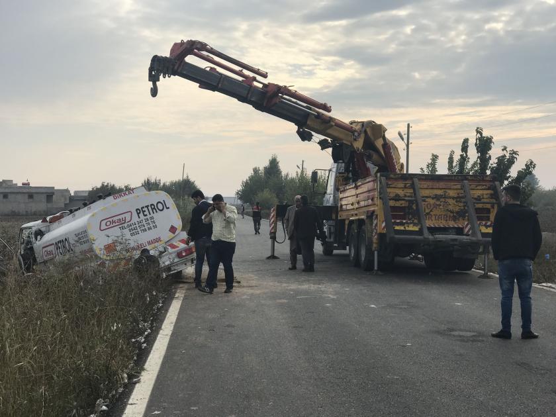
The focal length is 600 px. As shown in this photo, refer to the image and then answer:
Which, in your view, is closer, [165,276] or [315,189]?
[165,276]

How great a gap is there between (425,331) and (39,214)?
77.0m

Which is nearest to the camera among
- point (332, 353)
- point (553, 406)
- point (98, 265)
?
point (553, 406)

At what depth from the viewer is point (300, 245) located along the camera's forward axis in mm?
14727

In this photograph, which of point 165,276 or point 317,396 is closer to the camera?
point 317,396

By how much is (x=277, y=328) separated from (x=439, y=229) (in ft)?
21.7

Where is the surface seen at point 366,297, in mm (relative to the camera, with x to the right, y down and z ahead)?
(1513, 1524, 10258)

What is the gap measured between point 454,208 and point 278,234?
21.3 meters

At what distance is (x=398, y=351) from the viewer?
6383 millimetres

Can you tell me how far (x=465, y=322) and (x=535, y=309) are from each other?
1817mm

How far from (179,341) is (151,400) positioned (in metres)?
2.07

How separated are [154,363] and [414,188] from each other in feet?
28.2

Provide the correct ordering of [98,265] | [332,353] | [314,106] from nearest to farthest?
[332,353] < [98,265] < [314,106]

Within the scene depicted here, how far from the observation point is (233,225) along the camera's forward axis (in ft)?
36.1

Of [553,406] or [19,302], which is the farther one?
[19,302]

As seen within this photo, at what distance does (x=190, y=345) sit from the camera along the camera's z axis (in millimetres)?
6734

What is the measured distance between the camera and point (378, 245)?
523 inches

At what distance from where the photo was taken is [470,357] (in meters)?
6.14

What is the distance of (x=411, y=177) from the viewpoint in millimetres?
13266

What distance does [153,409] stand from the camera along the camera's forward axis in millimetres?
4605

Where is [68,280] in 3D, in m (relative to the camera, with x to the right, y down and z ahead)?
(-2.95, 1.02, 8.43)

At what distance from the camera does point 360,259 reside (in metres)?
14.8

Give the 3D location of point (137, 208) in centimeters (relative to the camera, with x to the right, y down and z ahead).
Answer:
(-254, -1, 1084)
